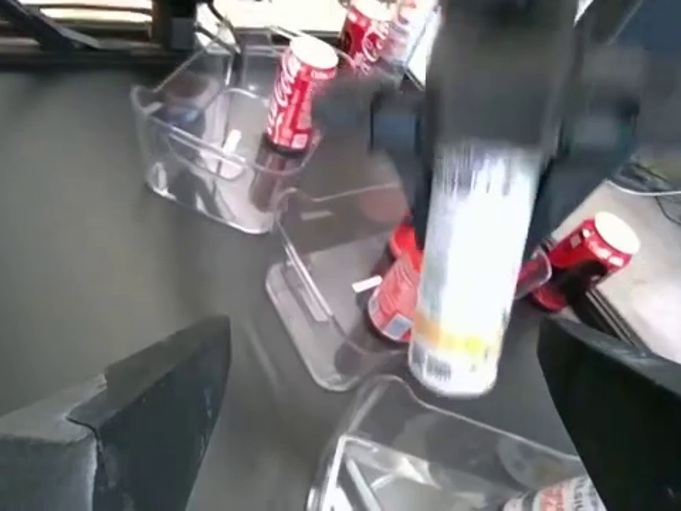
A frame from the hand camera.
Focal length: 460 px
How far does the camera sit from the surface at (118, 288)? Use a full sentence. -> Along the camera's viewing axis, the surface at (118, 288) is 41.4 cm out.
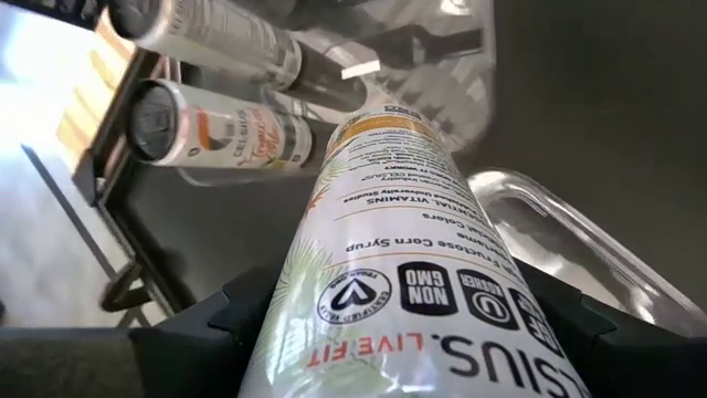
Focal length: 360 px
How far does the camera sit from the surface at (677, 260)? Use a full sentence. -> Along the camera's viewing axis, the surface at (677, 260) is 24.1 cm out.
